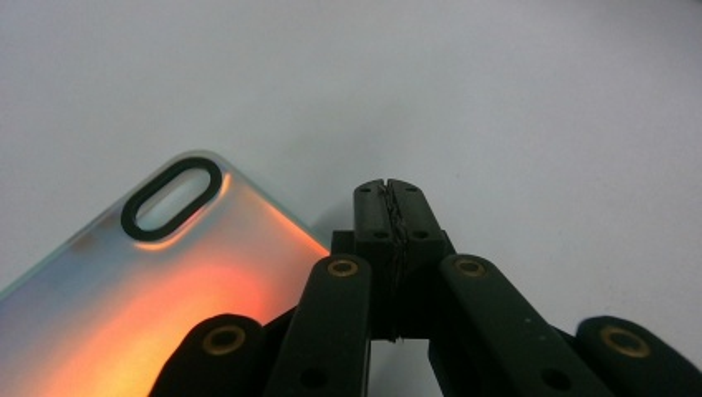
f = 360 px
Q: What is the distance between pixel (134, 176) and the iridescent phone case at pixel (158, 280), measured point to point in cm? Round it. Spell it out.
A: four centimetres
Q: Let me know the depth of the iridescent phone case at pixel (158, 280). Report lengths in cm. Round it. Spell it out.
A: eleven centimetres
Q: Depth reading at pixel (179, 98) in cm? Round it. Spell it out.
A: fourteen centimetres
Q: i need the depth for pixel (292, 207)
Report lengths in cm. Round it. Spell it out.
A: twelve centimetres
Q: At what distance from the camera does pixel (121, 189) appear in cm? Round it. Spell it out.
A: twelve centimetres
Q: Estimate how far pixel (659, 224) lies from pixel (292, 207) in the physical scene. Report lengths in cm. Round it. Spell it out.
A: thirteen centimetres
